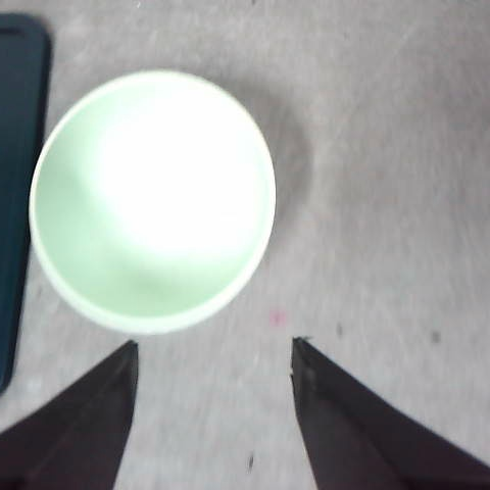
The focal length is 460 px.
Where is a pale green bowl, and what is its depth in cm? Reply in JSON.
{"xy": [153, 196], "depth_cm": 30.4}
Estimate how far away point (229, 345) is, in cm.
28.7
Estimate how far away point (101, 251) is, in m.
0.298
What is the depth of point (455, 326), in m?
0.266
